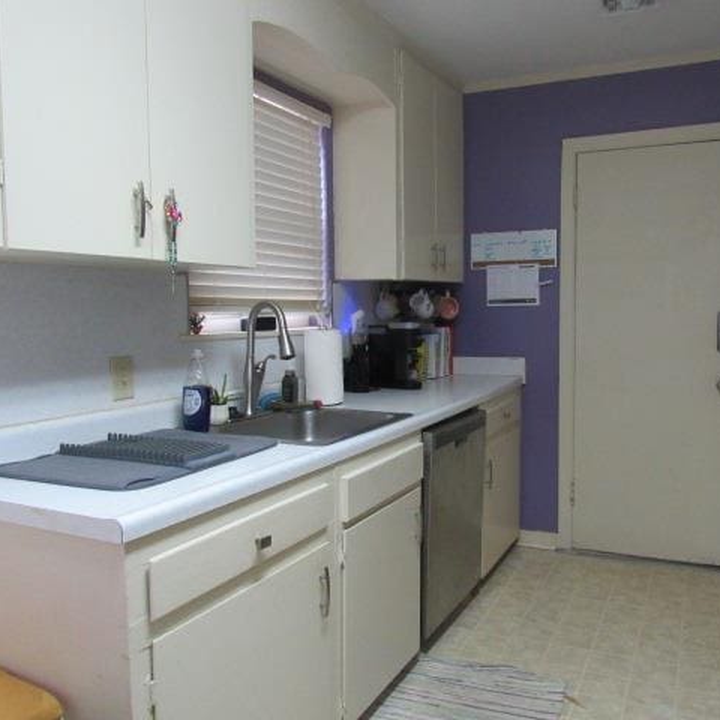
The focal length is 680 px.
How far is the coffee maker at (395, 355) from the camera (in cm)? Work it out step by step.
Endpoints: (395, 322), (395, 388)
Physical span ≈ 28.9 cm
Apparent span = 388 − 322 = 66 px
Depth = focal length × physical span / apparent span = 680 × 28.9 / 66 = 297.8 cm
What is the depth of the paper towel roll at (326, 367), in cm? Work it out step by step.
Endpoints: (322, 328), (324, 405)
Physical span ≈ 27.9 cm
Apparent span = √((324 − 322)² + (405 − 328)²) = 77 px
Depth = focal length × physical span / apparent span = 680 × 27.9 / 77 = 246.4 cm
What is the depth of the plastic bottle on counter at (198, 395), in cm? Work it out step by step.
Endpoints: (200, 349), (195, 431)
Physical span ≈ 23.5 cm
Apparent span = √((200 − 195)² + (431 − 349)²) = 82 px
Depth = focal length × physical span / apparent span = 680 × 23.5 / 82 = 194.9 cm
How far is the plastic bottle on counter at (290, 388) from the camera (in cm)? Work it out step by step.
Endpoints: (289, 370), (289, 403)
Physical span ≈ 12.0 cm
Apparent span = 403 − 370 = 33 px
Depth = focal length × physical span / apparent span = 680 × 12.0 / 33 = 247.3 cm
